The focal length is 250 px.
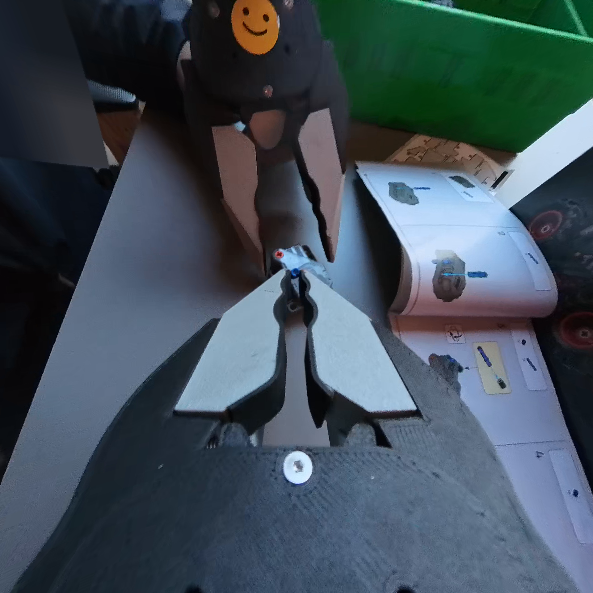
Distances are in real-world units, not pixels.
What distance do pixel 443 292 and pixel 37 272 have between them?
1.071 ft

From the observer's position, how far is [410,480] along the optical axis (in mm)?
48

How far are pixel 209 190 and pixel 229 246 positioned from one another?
0.211 ft

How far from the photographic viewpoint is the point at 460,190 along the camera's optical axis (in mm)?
240

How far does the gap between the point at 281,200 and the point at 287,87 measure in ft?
0.317

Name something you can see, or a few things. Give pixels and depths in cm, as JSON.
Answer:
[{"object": "booklet", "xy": [465, 250], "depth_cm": 18.9}, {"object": "orange smiley disc", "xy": [255, 25], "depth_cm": 13.7}, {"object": "cut-out cardboard sheet", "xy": [443, 157], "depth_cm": 28.2}, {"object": "green bin", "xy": [449, 64], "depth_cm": 22.1}, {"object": "block", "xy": [300, 259], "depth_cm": 19.3}]

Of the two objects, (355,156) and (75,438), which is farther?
(355,156)

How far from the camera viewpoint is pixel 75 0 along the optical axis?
215 millimetres

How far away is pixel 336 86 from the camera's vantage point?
0.157m

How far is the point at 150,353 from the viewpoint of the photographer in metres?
0.180

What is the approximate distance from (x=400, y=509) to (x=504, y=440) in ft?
0.666

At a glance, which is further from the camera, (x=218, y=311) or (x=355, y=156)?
(x=355, y=156)

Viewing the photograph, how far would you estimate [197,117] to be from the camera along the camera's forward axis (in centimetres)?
14.9

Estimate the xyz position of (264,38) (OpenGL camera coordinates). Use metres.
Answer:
(-0.018, 0.145, -0.140)

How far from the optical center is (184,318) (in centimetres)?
19.1

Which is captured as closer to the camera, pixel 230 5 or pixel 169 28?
pixel 230 5

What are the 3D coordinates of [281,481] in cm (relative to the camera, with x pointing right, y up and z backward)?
(-0.3, -3.6, -4.8)

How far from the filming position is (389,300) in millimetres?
213
